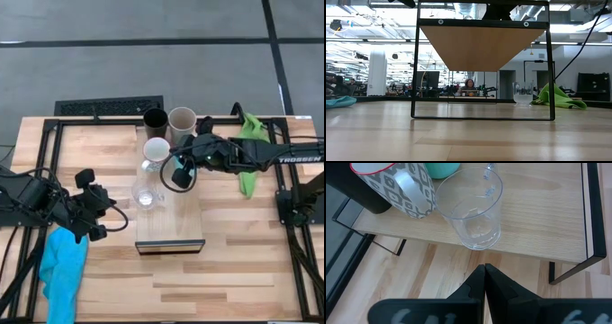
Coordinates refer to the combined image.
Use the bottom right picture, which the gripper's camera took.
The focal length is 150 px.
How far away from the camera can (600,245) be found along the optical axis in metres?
0.151

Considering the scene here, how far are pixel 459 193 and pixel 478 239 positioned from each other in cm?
10.4

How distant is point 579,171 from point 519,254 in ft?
0.584

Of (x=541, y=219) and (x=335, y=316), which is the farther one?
(x=335, y=316)

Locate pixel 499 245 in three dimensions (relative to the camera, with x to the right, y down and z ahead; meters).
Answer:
(0.043, 0.001, 0.212)

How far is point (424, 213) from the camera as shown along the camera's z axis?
0.245 m

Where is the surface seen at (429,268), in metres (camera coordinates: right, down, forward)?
(-0.107, 0.063, 0.380)

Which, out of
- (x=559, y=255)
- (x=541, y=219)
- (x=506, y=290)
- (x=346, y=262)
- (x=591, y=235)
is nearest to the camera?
(x=506, y=290)

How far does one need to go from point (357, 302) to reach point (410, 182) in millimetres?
382

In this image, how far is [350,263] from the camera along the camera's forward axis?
1.366 feet

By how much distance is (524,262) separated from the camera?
0.338 m

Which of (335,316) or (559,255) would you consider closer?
(559,255)

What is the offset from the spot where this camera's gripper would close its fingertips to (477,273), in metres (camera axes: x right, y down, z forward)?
(-0.006, -0.002, -0.025)

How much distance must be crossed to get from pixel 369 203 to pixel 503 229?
0.244 metres

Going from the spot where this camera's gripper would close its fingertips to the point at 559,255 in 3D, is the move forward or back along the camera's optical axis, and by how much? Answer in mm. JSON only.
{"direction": "forward", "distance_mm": 79}

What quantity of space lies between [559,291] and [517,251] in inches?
6.95

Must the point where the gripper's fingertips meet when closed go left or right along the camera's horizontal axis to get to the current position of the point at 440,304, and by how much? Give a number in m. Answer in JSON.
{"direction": "left", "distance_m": 0.017}

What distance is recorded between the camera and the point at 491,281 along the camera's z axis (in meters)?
0.083

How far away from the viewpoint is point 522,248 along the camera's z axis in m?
0.204

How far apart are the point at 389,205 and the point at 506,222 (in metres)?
0.230

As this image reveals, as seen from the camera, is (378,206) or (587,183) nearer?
(587,183)

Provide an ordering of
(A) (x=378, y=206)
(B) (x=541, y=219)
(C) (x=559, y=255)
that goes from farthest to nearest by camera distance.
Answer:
(A) (x=378, y=206) > (B) (x=541, y=219) > (C) (x=559, y=255)

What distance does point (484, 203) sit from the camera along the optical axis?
0.802 ft

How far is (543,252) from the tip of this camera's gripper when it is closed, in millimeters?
124

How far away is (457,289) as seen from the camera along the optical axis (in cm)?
6.7

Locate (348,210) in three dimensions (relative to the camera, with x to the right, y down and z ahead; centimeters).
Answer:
(-24.9, -7.0, 29.1)

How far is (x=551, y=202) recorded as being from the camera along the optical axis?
0.734 ft
